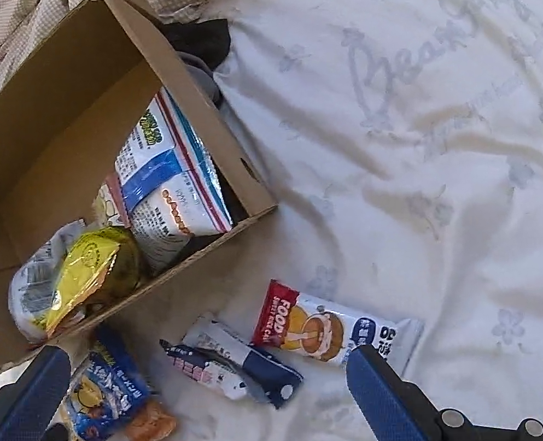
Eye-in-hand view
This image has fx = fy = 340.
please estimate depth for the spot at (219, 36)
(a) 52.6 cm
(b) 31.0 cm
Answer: (b)
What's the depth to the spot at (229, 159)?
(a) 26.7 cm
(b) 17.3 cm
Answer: (b)
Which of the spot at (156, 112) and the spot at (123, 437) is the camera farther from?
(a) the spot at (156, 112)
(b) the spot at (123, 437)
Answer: (b)
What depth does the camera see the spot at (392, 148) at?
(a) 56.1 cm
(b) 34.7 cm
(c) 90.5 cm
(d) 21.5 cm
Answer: (d)
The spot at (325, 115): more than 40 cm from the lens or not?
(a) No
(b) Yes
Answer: (a)
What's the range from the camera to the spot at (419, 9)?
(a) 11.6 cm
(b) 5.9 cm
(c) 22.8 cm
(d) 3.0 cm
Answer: (c)
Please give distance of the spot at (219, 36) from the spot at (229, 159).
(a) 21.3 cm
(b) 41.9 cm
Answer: (a)
